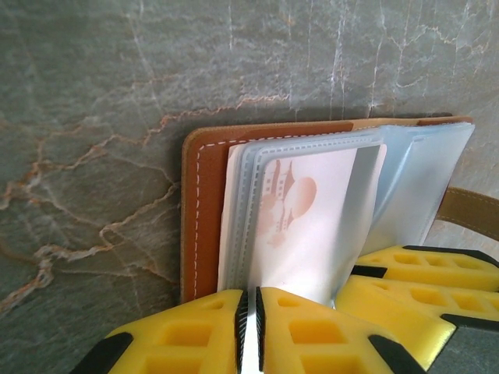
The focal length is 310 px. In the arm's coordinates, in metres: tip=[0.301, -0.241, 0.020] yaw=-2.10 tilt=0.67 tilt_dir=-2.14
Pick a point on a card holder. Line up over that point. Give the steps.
Card holder: pixel (204, 219)
Spot straight below the gripper: (249, 301)
Offset right in the image ~ -0.011 m
Offset up in the image ~ 0.032 m
Image right, in the arm's axes = (cos(yaw), sin(yaw)) = (cos(-2.10), sin(-2.10)) = (-0.505, -0.863)
Image up, in the arm's axes = (-sin(yaw), cos(yaw)) = (0.863, -0.505)
Move = offset right * image right + offset up * image up = -0.011 * (-0.505, -0.863) + 0.032 * (0.863, -0.505) = (0.033, -0.007) m
Target = tip + move = (0.301, -0.241) + (0.033, -0.007) = (0.334, -0.248) m
Distance to move = sqrt(0.033**2 + (-0.007)**2) = 0.034 m
Lined up to begin with (within 0.02 m)? 0.034 >= 0.02, so no
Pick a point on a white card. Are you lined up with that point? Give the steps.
White card: pixel (312, 226)
Spot straight below the gripper: (249, 301)
Offset right in the image ~ 0.024 m
Offset up in the image ~ 0.018 m
Image right, in the arm's axes = (cos(yaw), sin(yaw)) = (cos(-2.10), sin(-2.10)) = (-0.505, -0.863)
Image up, in the arm's axes = (-sin(yaw), cos(yaw)) = (0.863, -0.505)
Move = offset right * image right + offset up * image up = 0.024 * (-0.505, -0.863) + 0.018 * (0.863, -0.505) = (0.003, -0.030) m
Target = tip + move = (0.301, -0.241) + (0.003, -0.030) = (0.304, -0.271) m
Distance to move = sqrt(0.003**2 + (-0.030)**2) = 0.030 m
Lined up (within 0.02 m)? 0.030 >= 0.02, so no
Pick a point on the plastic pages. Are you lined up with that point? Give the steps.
Plastic pages: pixel (257, 164)
Spot straight below the gripper: (249, 301)
Offset right in the image ~ 0.003 m
Offset up in the image ~ 0.044 m
Image right, in the arm's axes = (cos(yaw), sin(yaw)) = (cos(-2.10), sin(-2.10)) = (-0.505, -0.863)
Image up, in the arm's axes = (-sin(yaw), cos(yaw)) = (0.863, -0.505)
Move = offset right * image right + offset up * image up = 0.003 * (-0.505, -0.863) + 0.044 * (0.863, -0.505) = (0.036, -0.025) m
Target = tip + move = (0.301, -0.241) + (0.036, -0.025) = (0.337, -0.266) m
Distance to move = sqrt(0.036**2 + (-0.025)**2) = 0.044 m
Lined up (within 0.02 m)? 0.044 >= 0.02, so no
